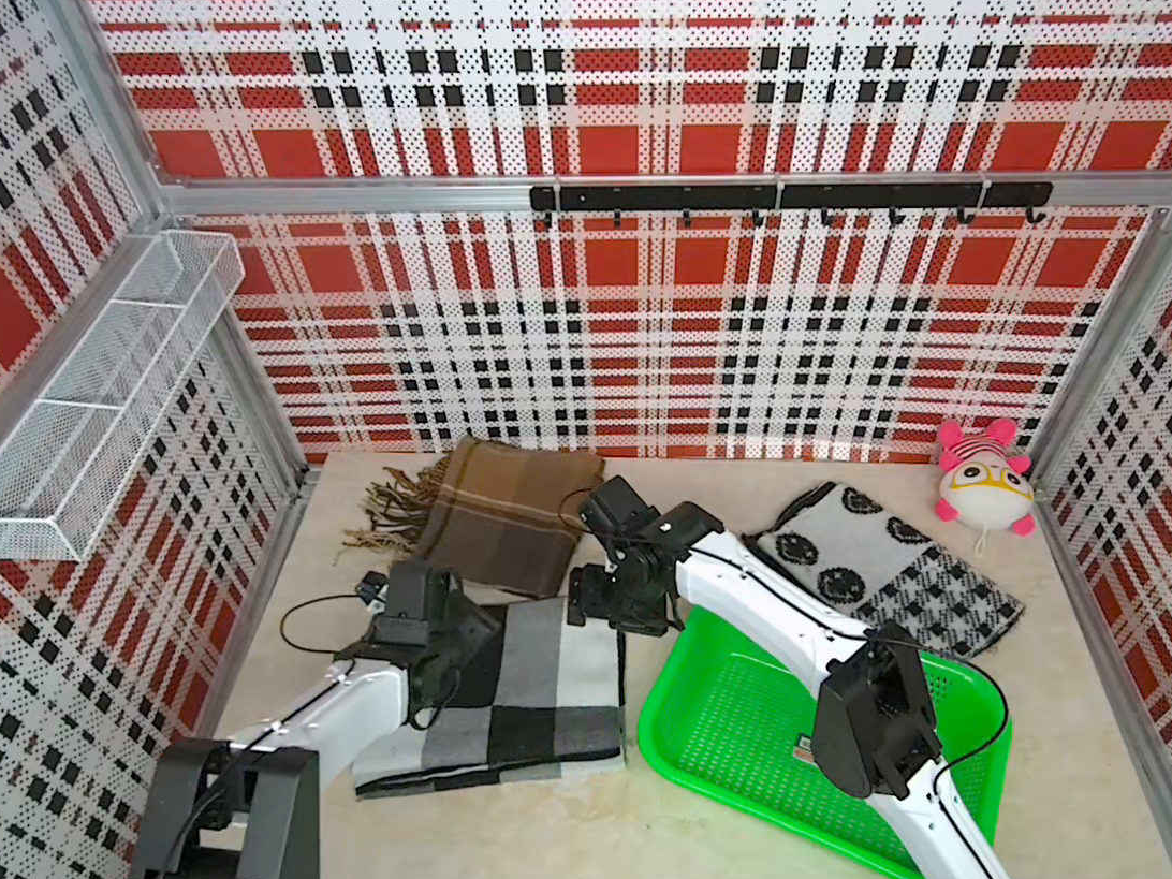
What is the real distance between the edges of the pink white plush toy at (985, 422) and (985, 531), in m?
0.20
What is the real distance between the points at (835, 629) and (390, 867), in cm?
56.1
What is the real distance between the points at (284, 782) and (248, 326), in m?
0.82
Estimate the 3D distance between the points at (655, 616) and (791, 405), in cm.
49.3
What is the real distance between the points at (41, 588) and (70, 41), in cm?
53.6
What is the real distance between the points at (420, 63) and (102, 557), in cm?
62.3
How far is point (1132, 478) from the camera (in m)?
1.05
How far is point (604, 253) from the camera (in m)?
1.01
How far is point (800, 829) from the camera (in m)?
0.79
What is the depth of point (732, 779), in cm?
91.4
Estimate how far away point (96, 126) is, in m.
0.83
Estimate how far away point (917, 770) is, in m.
0.65
